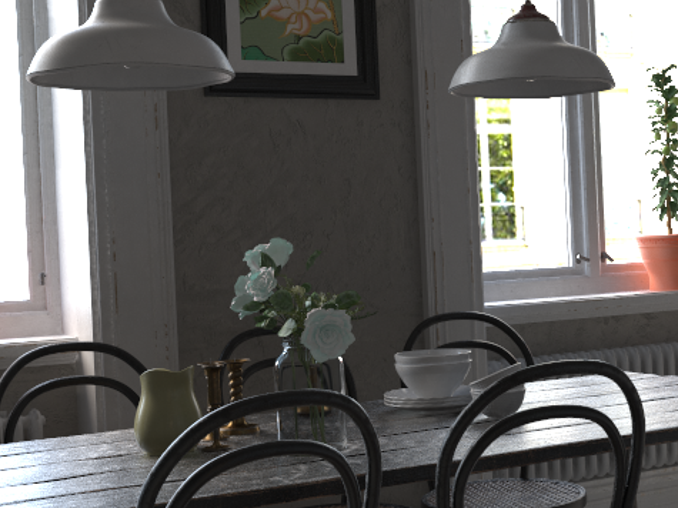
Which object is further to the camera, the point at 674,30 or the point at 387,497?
the point at 674,30

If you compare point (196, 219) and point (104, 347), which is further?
point (196, 219)

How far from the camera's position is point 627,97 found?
8868mm

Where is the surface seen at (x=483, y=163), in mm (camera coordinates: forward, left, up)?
(8385, -958, 605)

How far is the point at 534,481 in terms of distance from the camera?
11.4 feet

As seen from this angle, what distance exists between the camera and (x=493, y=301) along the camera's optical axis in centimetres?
424

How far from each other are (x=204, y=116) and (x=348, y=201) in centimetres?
48

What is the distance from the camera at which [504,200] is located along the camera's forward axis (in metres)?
8.45

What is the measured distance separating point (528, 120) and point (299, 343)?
6.37 m

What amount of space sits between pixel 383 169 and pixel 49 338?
1.03 metres

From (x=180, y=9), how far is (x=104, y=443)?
1273 mm

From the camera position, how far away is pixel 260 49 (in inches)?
140

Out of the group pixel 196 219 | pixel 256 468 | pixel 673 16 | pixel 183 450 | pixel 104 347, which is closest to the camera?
pixel 183 450

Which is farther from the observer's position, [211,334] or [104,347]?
[211,334]

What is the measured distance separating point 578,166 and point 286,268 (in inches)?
53.8

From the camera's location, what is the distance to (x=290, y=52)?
3584mm

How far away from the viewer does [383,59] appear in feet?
12.2

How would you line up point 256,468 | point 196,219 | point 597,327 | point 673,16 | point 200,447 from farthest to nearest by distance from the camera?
point 673,16 → point 597,327 → point 196,219 → point 200,447 → point 256,468

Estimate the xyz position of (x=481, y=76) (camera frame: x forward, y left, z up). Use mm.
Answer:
(2688, -304, 381)

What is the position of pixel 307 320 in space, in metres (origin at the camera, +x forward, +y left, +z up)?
(2.32, 0.05, -0.12)

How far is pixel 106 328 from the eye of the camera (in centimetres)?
336

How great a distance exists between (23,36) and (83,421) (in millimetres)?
1097

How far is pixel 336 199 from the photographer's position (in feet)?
12.0
